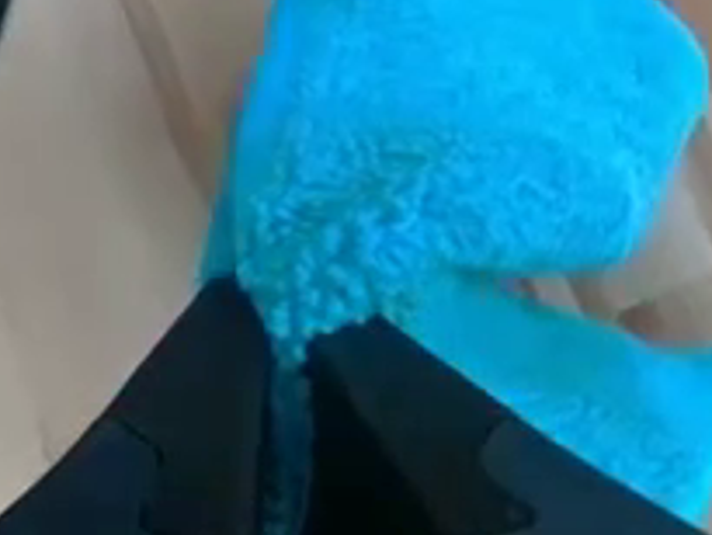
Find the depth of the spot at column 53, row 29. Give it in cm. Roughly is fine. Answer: 40 cm
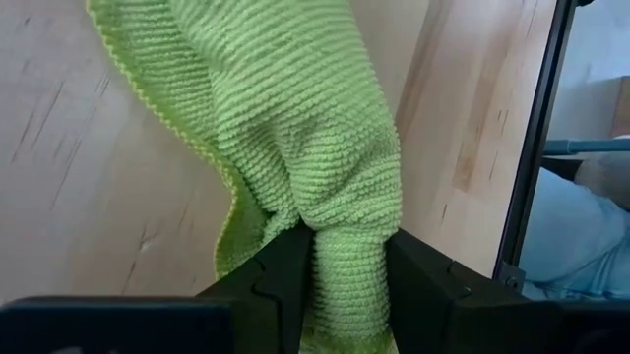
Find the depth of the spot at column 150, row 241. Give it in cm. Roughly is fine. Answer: 8 cm
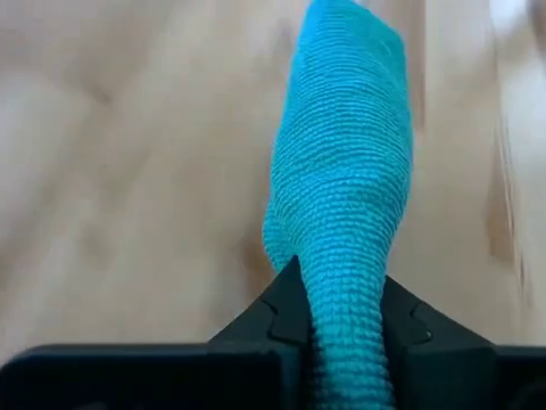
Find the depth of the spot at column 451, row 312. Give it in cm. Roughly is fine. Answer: 13 cm
